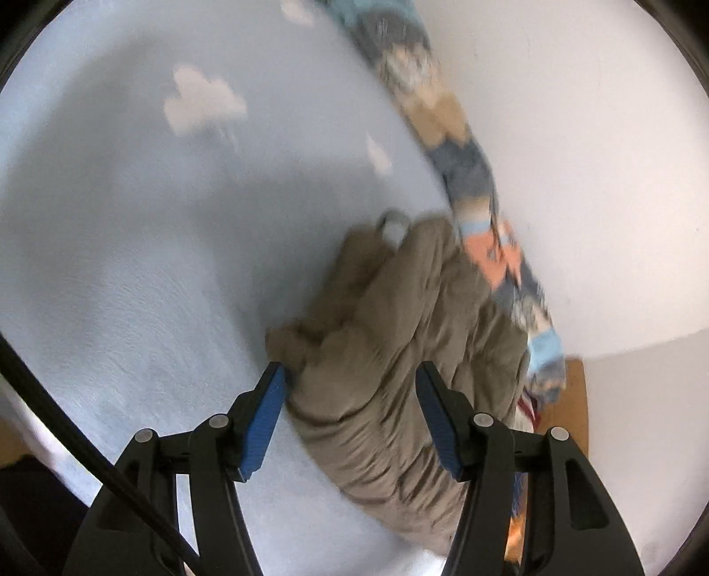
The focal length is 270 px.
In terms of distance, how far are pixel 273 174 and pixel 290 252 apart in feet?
0.259

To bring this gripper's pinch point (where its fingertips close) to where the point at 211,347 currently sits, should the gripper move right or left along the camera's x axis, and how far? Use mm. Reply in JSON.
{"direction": "left", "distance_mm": 95}

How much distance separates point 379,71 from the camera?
1.598ft

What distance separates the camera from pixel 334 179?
0.300m

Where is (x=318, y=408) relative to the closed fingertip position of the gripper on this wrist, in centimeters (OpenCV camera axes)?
(-1.9, 2.8, 1.2)

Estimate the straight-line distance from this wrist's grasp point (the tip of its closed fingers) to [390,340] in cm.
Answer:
4.9

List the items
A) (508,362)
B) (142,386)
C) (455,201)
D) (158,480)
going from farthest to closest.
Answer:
(455,201), (508,362), (142,386), (158,480)

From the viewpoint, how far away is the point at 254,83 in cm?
22.1

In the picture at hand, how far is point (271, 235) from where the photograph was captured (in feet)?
0.716

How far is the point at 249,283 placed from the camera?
195mm

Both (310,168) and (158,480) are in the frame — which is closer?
(158,480)

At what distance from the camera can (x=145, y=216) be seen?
137 mm

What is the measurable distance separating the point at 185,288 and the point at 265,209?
9.9 cm

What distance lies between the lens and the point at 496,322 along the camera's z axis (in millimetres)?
314

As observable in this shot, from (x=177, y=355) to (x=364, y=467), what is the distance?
14.4 centimetres

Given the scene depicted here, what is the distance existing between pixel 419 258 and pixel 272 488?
0.766 feet

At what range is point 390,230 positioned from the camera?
367 millimetres

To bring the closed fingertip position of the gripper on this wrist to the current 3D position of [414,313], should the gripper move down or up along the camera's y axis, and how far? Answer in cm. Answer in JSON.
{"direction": "up", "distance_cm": 2.3}

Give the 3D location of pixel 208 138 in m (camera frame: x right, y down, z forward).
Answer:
(-0.122, -0.135, 0.179)

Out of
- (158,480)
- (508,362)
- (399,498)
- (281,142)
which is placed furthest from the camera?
(508,362)

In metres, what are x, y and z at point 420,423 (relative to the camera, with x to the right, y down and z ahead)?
(0.053, 0.100, 0.194)

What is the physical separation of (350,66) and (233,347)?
0.568 m

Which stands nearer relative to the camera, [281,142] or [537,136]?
[281,142]

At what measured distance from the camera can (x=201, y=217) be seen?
17.1 centimetres

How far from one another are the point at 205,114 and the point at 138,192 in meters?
0.102

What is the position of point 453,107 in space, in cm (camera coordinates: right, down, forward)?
(28.5, -53.9, 59.9)

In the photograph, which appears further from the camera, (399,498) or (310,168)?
(310,168)
